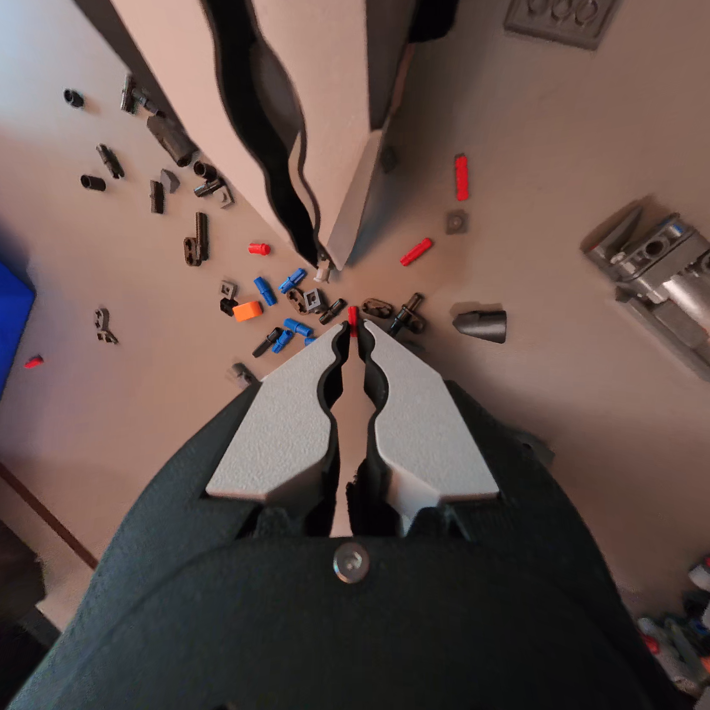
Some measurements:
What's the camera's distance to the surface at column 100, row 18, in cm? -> Looks like 7.4 cm.
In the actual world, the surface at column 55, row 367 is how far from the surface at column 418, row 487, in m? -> About 0.286 m.
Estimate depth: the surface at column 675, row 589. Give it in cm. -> That's 15.0 cm.
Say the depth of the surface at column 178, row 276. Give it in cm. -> 17.2 cm or so.
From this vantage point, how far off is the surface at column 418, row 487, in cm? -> Looks like 6.5 cm.
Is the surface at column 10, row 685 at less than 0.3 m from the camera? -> No.
